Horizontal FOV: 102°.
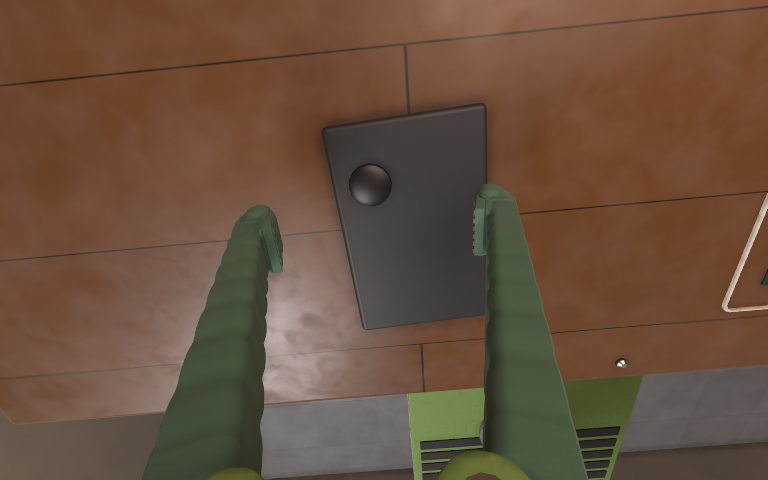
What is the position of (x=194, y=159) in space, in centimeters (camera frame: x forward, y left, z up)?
(25.8, 15.6, 6.6)

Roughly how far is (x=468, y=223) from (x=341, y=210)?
0.11 metres

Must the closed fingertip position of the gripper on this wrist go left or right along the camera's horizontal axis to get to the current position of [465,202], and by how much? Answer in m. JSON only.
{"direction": "right", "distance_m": 0.076}

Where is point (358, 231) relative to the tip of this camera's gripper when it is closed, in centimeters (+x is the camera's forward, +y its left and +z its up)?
(4.2, 1.6, -0.7)

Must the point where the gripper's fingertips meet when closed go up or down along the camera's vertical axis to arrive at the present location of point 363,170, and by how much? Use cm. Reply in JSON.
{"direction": "up", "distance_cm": 4.1}

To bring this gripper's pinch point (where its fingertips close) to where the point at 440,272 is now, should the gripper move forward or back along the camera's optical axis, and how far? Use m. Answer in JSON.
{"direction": "forward", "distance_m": 0.060}

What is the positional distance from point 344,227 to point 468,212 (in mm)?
108

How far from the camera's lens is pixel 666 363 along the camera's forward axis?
1.169 ft

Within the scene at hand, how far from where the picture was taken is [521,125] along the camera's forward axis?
251 millimetres

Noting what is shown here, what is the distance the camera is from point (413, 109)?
0.24m

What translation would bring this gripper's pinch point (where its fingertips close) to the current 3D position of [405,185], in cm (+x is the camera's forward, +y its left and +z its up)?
(2.6, -2.4, 3.1)

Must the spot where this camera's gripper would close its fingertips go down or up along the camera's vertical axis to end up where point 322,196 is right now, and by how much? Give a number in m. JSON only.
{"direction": "up", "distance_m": 0.023}

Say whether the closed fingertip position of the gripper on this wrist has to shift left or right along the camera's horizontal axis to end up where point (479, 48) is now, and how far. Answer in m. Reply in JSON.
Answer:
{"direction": "right", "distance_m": 0.076}

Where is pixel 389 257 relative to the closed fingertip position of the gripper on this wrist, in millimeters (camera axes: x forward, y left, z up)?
(52, -11, -31)

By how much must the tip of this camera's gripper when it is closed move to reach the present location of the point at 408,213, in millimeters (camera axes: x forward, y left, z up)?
(36, -27, 8)

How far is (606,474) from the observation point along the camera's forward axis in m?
0.82

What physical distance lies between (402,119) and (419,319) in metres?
0.19

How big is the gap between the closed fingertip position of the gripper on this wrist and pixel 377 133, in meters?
0.07

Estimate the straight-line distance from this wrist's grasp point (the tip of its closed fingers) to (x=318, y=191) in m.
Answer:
0.07

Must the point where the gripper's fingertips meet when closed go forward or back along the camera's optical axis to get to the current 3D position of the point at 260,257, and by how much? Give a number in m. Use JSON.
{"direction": "back", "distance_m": 0.063}
